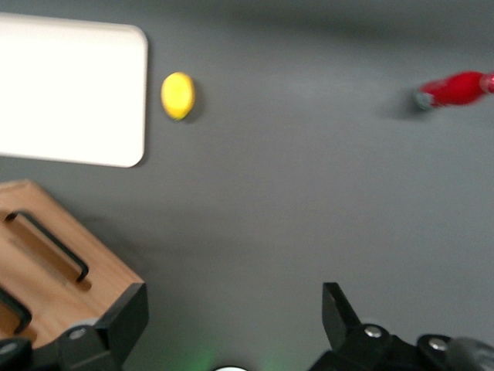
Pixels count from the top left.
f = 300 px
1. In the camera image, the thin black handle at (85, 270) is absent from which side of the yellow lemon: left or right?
right
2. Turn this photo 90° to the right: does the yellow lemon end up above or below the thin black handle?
below
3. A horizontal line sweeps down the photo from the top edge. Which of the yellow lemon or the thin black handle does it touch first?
the yellow lemon
